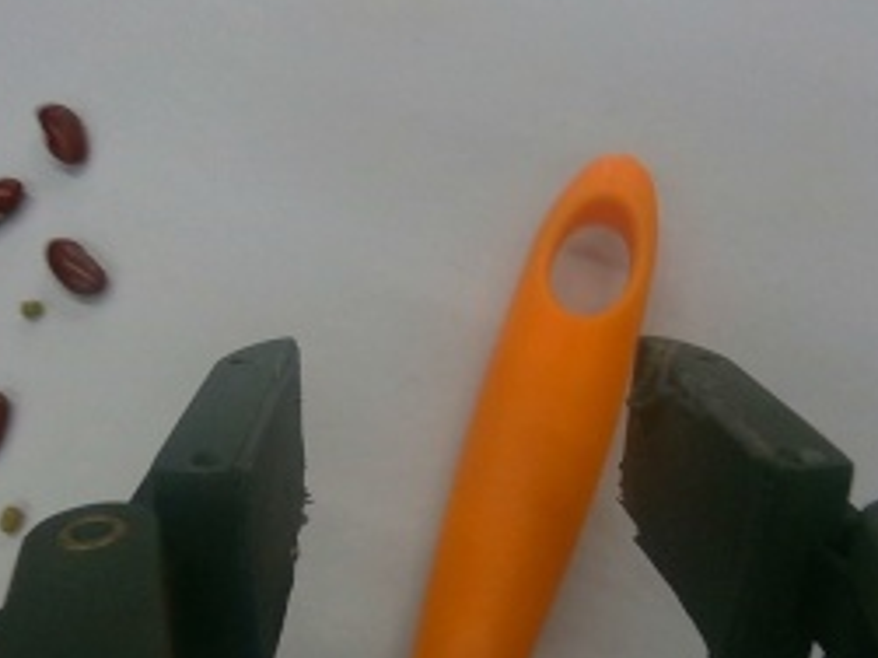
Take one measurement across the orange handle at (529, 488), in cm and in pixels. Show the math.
Actual span ~ 2.4 cm
Endpoints: (455, 476), (593, 499)
Span in the image = sqrt((593 - 455)**2 + (499 - 476)**2) = 140 px
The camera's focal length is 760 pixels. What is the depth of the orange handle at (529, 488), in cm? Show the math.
Distance = focal length * actual span / span in the image = 760 * 2.4 / 140 = 13.0 cm
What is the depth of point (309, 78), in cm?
17.5
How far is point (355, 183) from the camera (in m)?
0.165
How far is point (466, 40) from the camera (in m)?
0.175
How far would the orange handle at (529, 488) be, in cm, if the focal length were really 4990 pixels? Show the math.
Distance = focal length * actual span / span in the image = 4990 * 2.4 / 140 = 85.5 cm
